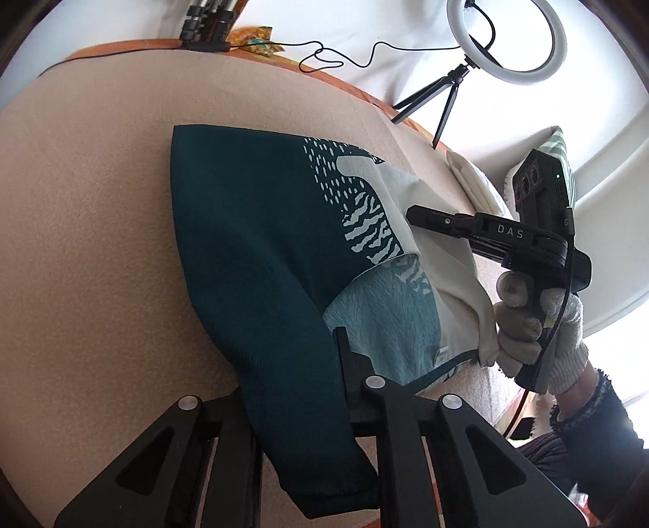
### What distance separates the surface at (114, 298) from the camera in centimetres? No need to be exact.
9

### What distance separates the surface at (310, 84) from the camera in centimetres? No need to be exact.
30

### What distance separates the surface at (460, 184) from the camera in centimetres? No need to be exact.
43

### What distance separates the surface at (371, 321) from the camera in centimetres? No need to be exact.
14

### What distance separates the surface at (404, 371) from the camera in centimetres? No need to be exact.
13

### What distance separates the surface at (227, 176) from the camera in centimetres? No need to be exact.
14

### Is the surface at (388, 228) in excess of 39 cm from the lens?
nope

